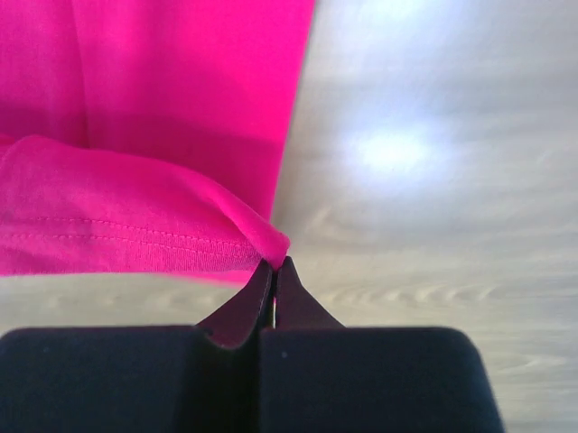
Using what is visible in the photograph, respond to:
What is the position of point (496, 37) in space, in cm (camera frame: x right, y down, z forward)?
(10.3, -9.2, 17.8)

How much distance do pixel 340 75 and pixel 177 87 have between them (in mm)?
86

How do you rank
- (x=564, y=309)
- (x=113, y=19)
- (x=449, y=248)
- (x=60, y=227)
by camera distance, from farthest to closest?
1. (x=564, y=309)
2. (x=449, y=248)
3. (x=113, y=19)
4. (x=60, y=227)

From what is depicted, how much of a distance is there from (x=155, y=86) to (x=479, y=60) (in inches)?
6.64

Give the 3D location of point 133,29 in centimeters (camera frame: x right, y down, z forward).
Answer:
(-7.6, -9.2, 17.1)

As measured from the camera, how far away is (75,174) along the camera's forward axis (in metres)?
0.143

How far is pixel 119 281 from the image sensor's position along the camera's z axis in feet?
0.884

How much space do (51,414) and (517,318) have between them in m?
0.320

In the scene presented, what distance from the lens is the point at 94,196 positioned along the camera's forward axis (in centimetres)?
14.2

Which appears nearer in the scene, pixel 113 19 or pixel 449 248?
pixel 113 19

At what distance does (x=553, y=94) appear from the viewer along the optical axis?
0.625 feet

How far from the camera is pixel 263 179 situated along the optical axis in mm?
213

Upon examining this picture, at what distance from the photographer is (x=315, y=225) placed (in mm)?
238

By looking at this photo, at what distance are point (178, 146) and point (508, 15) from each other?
0.182 m

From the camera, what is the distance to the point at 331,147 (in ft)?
0.688

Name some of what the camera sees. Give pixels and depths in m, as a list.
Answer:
- strip (181, 64): 0.180 m

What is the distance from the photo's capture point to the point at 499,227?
9.23 inches

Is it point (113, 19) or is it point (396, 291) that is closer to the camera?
point (113, 19)
